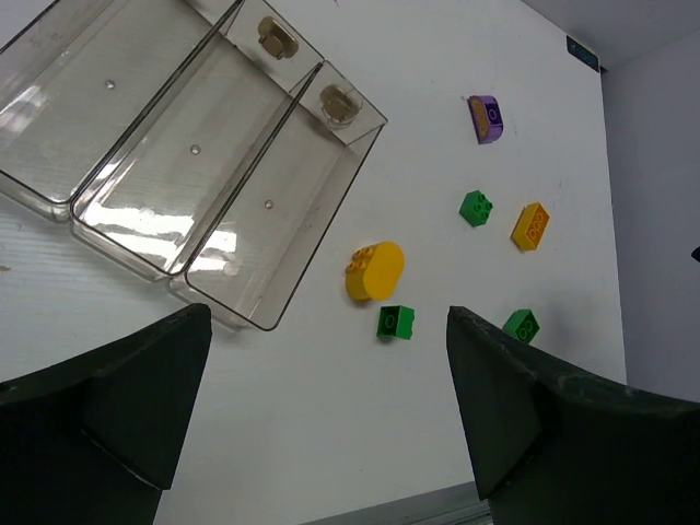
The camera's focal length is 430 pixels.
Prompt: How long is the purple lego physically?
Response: Best guess, 6.1cm.

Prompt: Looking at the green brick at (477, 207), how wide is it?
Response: About 3.9cm, judging by the image.

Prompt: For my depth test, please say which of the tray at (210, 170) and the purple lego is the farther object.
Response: Probably the purple lego.

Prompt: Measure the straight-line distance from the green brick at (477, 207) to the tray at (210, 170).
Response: It's about 32.3cm.

